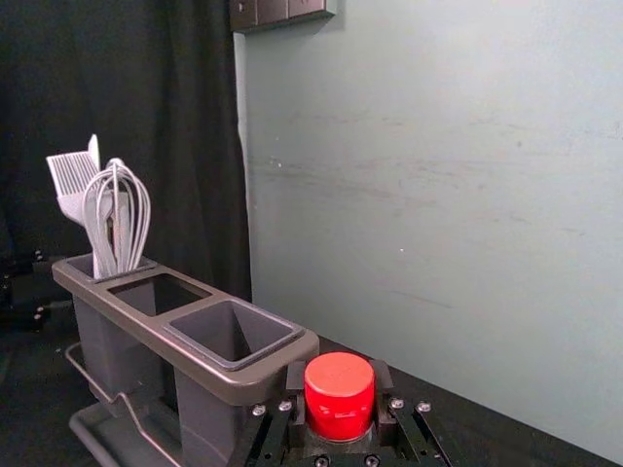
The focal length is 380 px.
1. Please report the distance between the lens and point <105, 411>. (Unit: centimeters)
Its depth is about 35.3 centimeters.
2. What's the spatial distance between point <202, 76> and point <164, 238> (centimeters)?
They're about 38.3 centimeters apart.
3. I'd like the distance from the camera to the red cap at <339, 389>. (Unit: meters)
It's about 0.125 meters away.
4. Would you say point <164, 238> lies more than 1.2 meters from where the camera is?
No
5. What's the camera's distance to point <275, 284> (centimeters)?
I'd say 100.8 centimeters.
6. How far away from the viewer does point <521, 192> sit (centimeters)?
About 59.5 centimeters from the camera.
